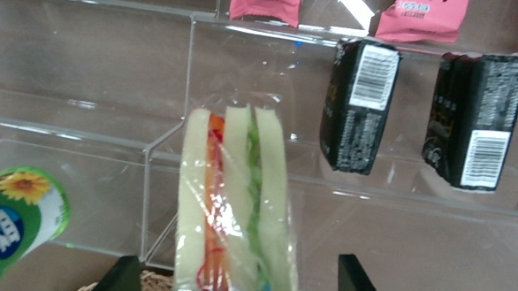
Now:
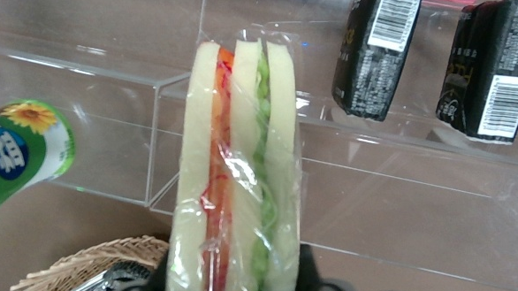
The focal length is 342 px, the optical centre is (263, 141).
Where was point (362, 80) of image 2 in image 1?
[346, 138]
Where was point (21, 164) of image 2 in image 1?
[17, 239]
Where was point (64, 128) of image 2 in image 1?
[58, 193]
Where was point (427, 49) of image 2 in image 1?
[413, 81]
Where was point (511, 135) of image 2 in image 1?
[493, 185]
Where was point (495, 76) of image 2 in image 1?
[474, 131]
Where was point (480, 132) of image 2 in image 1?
[463, 183]
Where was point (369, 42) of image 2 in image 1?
[351, 103]
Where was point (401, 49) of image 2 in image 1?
[382, 108]
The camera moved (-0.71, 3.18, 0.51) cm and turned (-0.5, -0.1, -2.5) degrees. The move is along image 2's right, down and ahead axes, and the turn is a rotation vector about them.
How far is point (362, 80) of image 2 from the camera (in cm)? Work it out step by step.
In image 1: (346, 138)
Lens distortion: small
With the camera's turn undone = (346, 138) rotated by (0.5, 0.1, 2.5) degrees = (347, 139)
Shift in y = 139 − 80 = 59 px
Pixels from centre = 139 − 141 = -2 px
Depth = (focal length × move down − pixels from centre × move ahead) ÷ shift = (342 × 3.18 − (-2) × 0.51) ÷ 59 = (1087.56 − (-1.02)) ÷ 59 = 1088.58 ÷ 59 = 18.5 cm
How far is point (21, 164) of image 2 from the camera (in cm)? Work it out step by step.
In image 1: (17, 239)
Lens distortion: small
With the camera's turn undone = (17, 239) rotated by (0.5, 0.1, 2.5) degrees = (15, 225)
Shift in y = 225 − 164 = 61 px
Pixels from centre = 225 − 141 = 84 px
Depth = (focal length × move down − pixels from centre × move ahead) ÷ shift = (342 × 3.18 − 84 × 0.51) ÷ 61 = (1087.56 − 42.84) ÷ 61 = 1044.72 ÷ 61 = 17.1 cm
